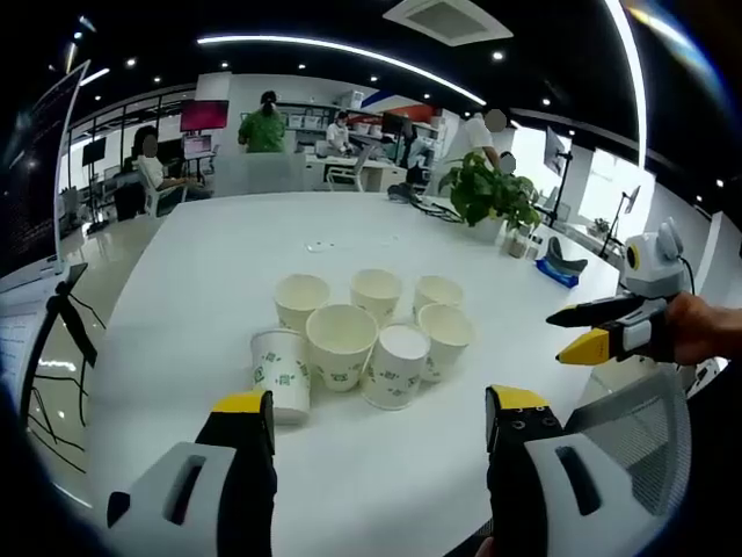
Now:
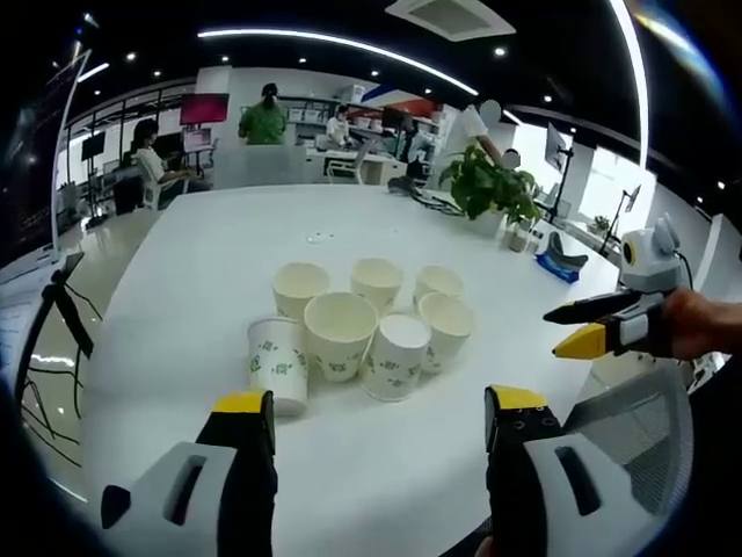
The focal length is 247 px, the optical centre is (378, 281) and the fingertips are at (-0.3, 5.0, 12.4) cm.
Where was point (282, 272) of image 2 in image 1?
[283, 283]
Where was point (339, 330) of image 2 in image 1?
[340, 341]
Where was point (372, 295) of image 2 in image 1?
[372, 306]
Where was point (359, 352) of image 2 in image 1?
[360, 362]
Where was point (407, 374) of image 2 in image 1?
[407, 383]
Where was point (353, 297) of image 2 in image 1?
[353, 309]
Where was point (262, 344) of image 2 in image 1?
[265, 355]
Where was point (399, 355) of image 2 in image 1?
[398, 365]
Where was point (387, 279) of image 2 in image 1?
[387, 290]
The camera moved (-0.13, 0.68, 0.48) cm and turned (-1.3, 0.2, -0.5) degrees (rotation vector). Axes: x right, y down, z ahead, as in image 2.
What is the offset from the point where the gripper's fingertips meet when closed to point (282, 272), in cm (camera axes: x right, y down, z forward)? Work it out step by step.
In image 1: (283, 283)
Lens distortion: small
Without the rotation = (283, 283) rotated by (1.3, -0.2, 0.5) degrees = (282, 277)
Disparity in y = 277 - 272 = 5 px, too small to triangulate
Depth ≈ 28.9 cm
Right of the camera ≈ -11.8 cm
Down from the camera ≈ -1.1 cm
Offset = (right, down, depth) - fingertips = (-11.8, -1.1, 28.9) - (-0.3, 5.0, 12.4) = (-11.5, -6.1, 16.5) cm
If I closed now, would that point be between the fingertips? no
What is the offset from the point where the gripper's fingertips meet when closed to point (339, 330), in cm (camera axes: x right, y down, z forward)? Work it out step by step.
In image 1: (340, 341)
Lens distortion: small
Without the rotation = (340, 341) rotated by (1.3, -0.2, 0.5) degrees = (339, 335)
Disparity in y = 335 - 330 = 5 px, too small to triangulate
Depth ≈ 24.5 cm
Right of the camera = (x - centre x) × depth / focal length = (339 - 378) × 24.5 / 247 = -3.9 cm
Down from the camera = (y - centre y) × depth / focal length = (330 - 281) × 24.5 / 247 = 4.9 cm
Offset = (right, down, depth) - fingertips = (-3.9, 4.9, 24.5) - (-0.3, 5.0, 12.4) = (-3.6, -0.1, 12.1) cm
If I closed now, would that point be between the fingertips? no
